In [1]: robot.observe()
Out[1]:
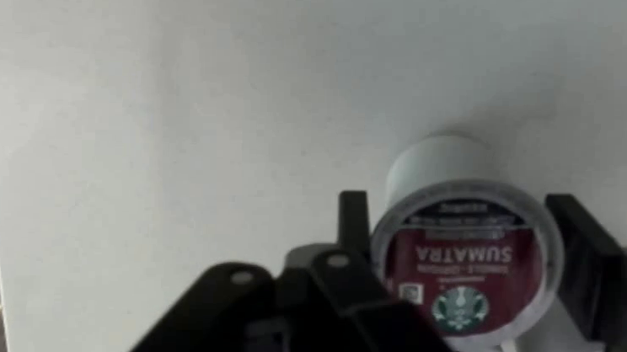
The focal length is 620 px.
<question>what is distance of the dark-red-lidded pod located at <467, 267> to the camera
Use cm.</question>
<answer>15.3</answer>
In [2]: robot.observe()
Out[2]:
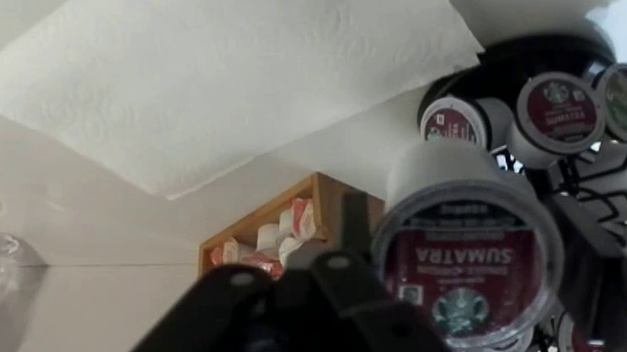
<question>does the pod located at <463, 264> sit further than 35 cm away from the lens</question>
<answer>No</answer>
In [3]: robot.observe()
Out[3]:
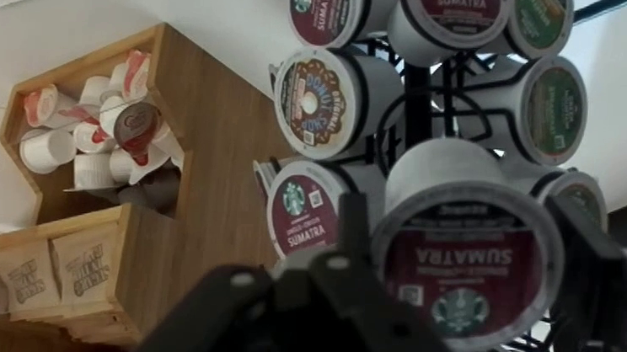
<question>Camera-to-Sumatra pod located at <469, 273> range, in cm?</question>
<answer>15.6</answer>
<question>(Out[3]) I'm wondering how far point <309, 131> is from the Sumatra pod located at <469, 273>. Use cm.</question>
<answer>13.5</answer>
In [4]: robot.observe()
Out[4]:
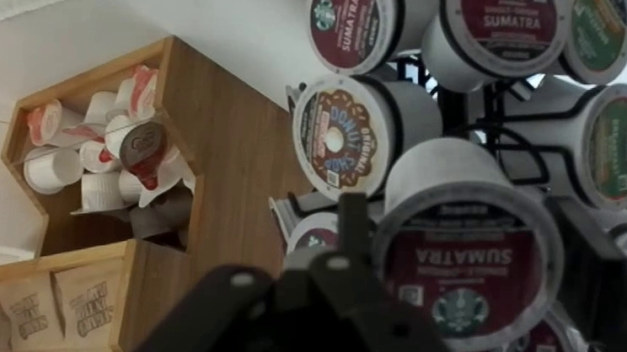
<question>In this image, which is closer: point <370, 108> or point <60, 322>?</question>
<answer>point <370, 108></answer>
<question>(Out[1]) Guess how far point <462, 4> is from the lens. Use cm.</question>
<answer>17.1</answer>
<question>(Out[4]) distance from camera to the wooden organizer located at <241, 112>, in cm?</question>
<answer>42.9</answer>
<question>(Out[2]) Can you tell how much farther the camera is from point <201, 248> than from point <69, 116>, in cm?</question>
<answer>17.8</answer>
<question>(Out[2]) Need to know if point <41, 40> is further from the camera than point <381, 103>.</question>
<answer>No</answer>
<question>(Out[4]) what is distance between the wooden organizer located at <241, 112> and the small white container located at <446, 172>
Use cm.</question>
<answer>29.4</answer>
